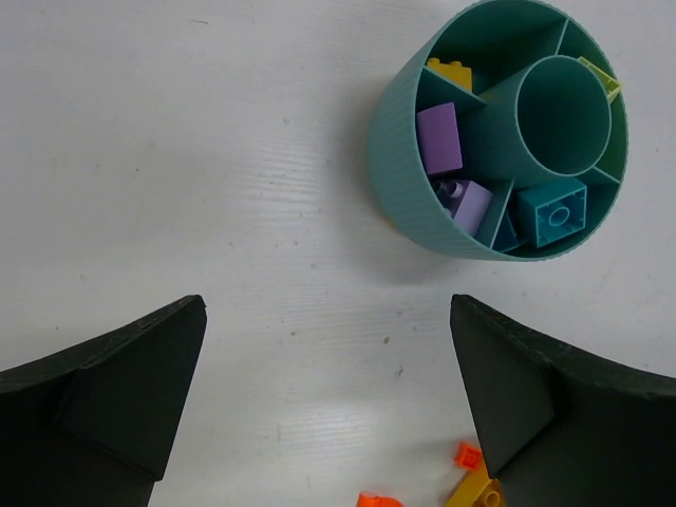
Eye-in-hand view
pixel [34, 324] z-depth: 24.2 centimeters.
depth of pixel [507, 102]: 20.6 centimeters.
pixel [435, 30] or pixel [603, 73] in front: Pixel [603, 73].
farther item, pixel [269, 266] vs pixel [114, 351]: Pixel [269, 266].
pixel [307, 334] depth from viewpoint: 29.0 centimeters.
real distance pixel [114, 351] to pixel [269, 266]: 18.9 centimeters.
